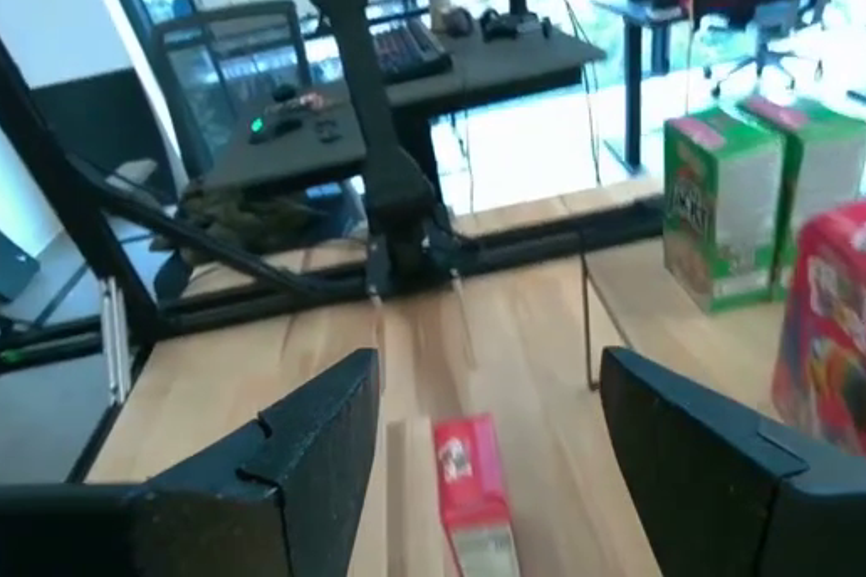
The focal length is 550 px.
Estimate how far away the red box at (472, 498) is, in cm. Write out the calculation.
Actual span ≈ 3.9 cm
Edges: (440, 504), (505, 494)
Span in the image = √((505 - 440)² + (504 - 494)²) = 66 px
Distance = focal length × actual span / span in the image = 550 × 3.9 / 66 = 32.5 cm
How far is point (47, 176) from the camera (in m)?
0.60
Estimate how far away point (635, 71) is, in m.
2.66
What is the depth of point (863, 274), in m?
0.21
